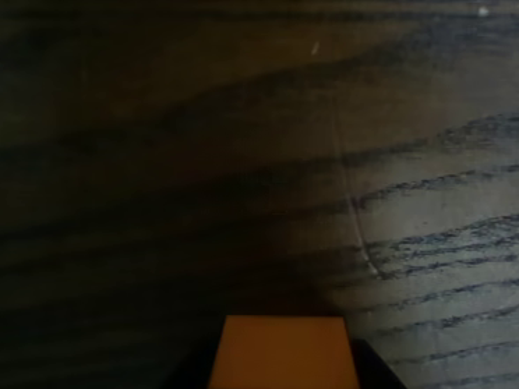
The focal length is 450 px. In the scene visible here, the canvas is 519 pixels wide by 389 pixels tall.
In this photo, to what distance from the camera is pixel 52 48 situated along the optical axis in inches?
3.49

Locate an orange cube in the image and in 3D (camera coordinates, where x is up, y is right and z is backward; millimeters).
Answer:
(284,364), at (-31, 5, -82)

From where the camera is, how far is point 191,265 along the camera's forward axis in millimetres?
97

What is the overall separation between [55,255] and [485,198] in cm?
9.2

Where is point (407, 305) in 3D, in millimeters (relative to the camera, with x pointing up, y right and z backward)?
(-25, 33, -98)

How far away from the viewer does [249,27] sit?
0.09 m

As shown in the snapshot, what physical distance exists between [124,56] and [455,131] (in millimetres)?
67

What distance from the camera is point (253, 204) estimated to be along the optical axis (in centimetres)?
9.4

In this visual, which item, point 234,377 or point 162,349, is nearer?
point 234,377

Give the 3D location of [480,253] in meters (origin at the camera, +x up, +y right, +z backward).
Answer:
(-0.013, 0.048, -0.095)

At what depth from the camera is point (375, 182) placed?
9.3cm

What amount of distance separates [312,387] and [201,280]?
3.4 cm

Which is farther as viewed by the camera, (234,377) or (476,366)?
(476,366)

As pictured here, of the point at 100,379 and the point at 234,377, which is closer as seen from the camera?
the point at 234,377

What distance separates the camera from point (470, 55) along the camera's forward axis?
0.09 metres

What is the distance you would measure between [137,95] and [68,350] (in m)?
0.06

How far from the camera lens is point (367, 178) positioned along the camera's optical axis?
0.304 feet

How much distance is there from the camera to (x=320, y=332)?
92 mm
